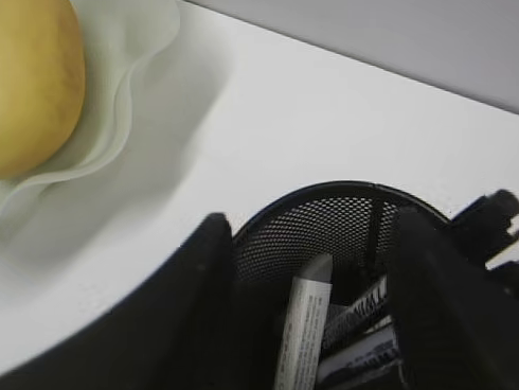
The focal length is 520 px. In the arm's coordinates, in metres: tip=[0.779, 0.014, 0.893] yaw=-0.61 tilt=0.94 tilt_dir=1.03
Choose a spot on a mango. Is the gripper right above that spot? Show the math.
Mango: pixel (30, 37)
Going straight down, the gripper lands at: (321, 287)
Error right in the picture ≈ -0.139 m
Error up in the picture ≈ 0.131 m
Picture right, in the arm's axes = (cos(yaw), sin(yaw)) = (cos(-0.61), sin(-0.61)) = (0.820, -0.573)
Picture up, in the arm's axes = (-sin(yaw), cos(yaw)) = (0.573, 0.820)
Move = error right * picture right + error up * picture up = -0.139 * (0.820, -0.573) + 0.131 * (0.573, 0.820) = (-0.039, 0.187) m
Target = tip + move = (0.779, 0.014) + (-0.039, 0.187) = (0.740, 0.201) m
Length of the move = sqrt((-0.039)^2 + 0.187^2) = 0.191 m
Lined up (within 0.02 m)? 0.191 >= 0.02, so no
